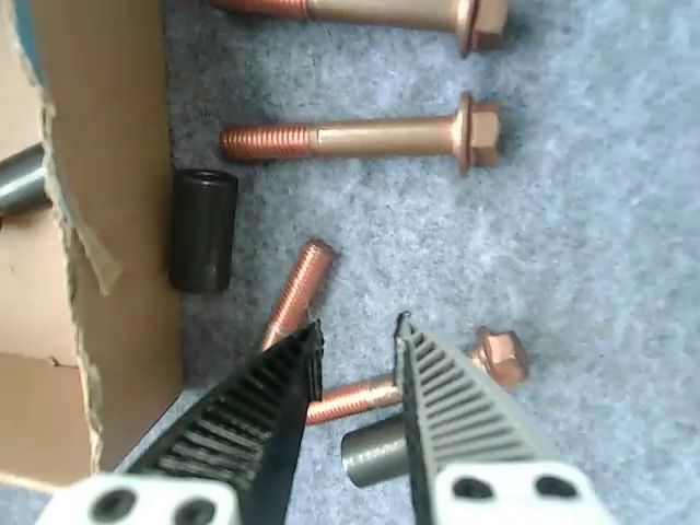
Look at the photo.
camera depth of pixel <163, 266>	0.150 m
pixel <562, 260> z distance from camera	0.137 m
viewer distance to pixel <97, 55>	0.109 m
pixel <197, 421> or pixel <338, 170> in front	pixel <197, 421>
